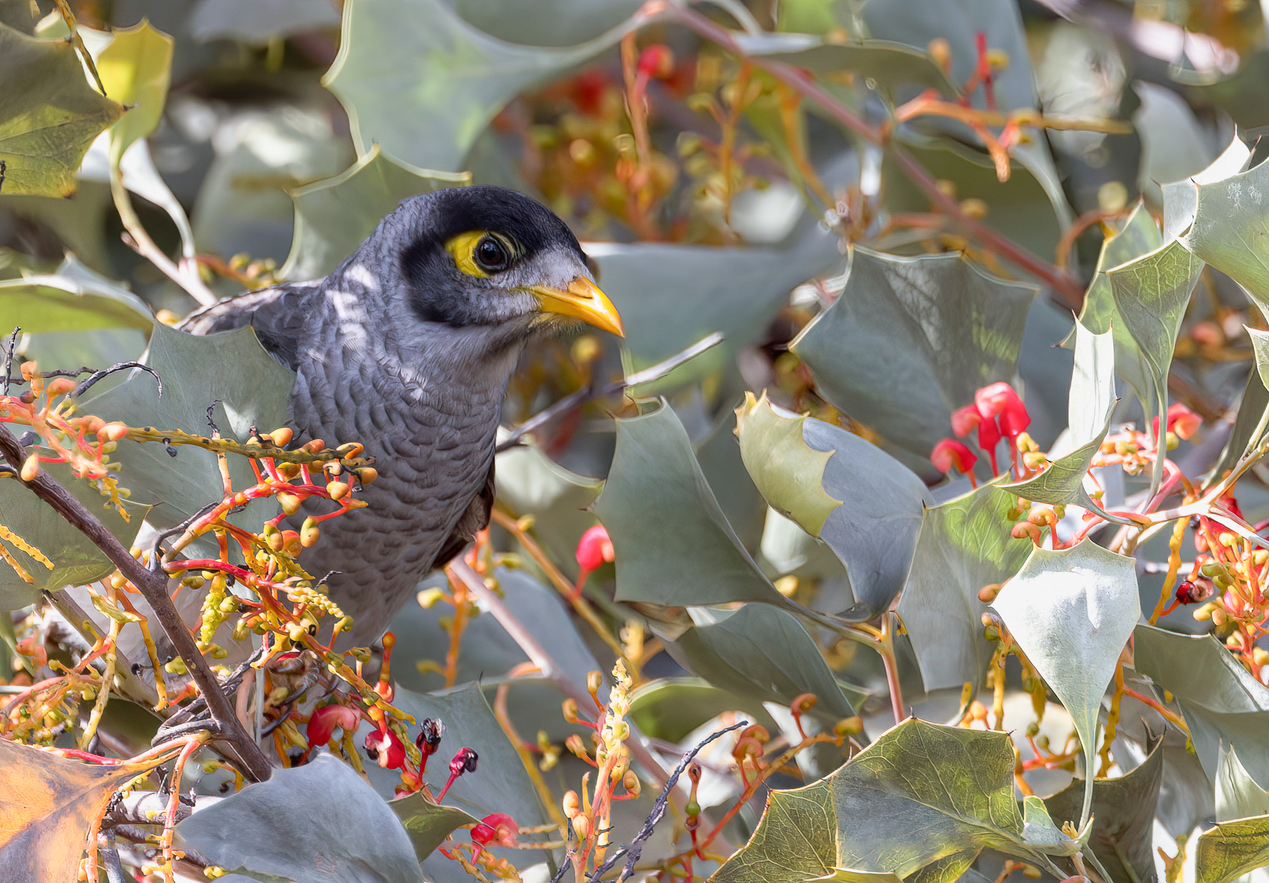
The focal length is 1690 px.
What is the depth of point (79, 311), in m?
0.30
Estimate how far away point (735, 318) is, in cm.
33.9
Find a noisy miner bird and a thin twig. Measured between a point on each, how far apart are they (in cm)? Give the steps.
Noisy miner bird: at (416, 373), depth ≈ 32.7 cm
Thin twig: at (606, 390), depth ≈ 31.7 cm
Offset in the image plane ≈ 3.7 cm
Depth offset = 32.7 - 31.7 = 1.0 cm
Total distance = √(offset in the image plane² + depth offset²) = √(3.7² + 1.0²) = 3.8 cm
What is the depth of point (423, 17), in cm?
33.6
